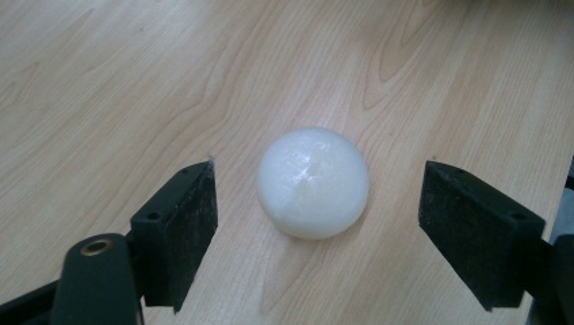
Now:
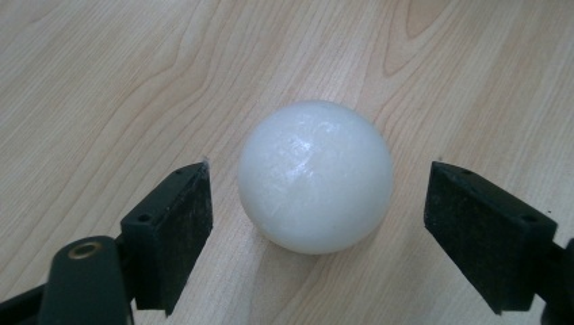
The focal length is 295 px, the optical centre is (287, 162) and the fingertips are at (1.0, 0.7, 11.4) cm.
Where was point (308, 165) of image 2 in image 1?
[308, 172]
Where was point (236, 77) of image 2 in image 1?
[250, 111]
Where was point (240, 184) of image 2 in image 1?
[258, 188]
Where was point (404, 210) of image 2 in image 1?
[381, 209]
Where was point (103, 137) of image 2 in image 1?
[145, 157]
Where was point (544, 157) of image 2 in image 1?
[484, 168]
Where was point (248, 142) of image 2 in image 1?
[263, 157]
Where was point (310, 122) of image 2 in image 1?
[309, 142]
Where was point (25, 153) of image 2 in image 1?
[82, 170]
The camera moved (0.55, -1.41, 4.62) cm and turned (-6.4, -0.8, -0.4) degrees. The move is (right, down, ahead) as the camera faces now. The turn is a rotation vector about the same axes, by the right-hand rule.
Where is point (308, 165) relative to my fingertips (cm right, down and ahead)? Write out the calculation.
Same point in image 1: (308, 172)
Lens distortion: small
With the camera's turn undone = (308, 172) rotated by (6.4, 0.8, 0.4) degrees = (312, 139)
Parallax in y = 139 - 165 = -26 px
Pixels from centre = 139 - 162 = -23 px
Depth = (focal length * move down - pixels from centre * move ahead) / parallax = (295 * (-1.41) - (-23) * 4.62) / (-26) = (-415.95 - (-106.26)) / (-26) = -309.69 / (-26) = 11.9 cm
Right of the camera = (x - centre x) * depth / focal length = (308 - 287) * 11.9 / 295 = 0.8 cm
Down from the camera = (y - centre y) * depth / focal length = (165 - 162) * 11.9 / 295 = 0.1 cm
From the fingertips = (right, down, depth) - fingertips = (0.8, 0.1, 11.9) - (1.0, 0.7, 11.4) = (-0.2, -0.6, 0.5) cm
If I closed now, would that point be between the fingertips? maybe
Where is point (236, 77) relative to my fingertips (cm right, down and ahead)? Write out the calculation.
Same point in image 1: (250, 111)
Lens distortion: small
With the camera's turn undone = (250, 111) rotated by (6.4, 0.8, 0.4) degrees = (254, 76)
Parallax in x = 254 - 236 = 18 px
Pixels from centre = 254 - 287 = -33 px
Depth = (focal length * move right - pixels from centre * move ahead) / parallax = (295 * 0.55 - (-33) * 4.62) / 18 = (162.25 - (-152.46)) / 18 = 314.71 / 18 = 17.5 cm
Right of the camera = (x - centre x) * depth / focal length = (236 - 287) * 17.5 / 295 = -3.0 cm
Down from the camera = (y - centre y) * depth / focal length = (77 - 162) * 17.5 / 295 = -5.0 cm
From the fingertips = (right, down, depth) - fingertips = (-3.0, -5.0, 17.5) - (1.0, 0.7, 11.4) = (-4.0, -5.7, 6.1) cm
If I closed now, would that point be between the fingertips? no
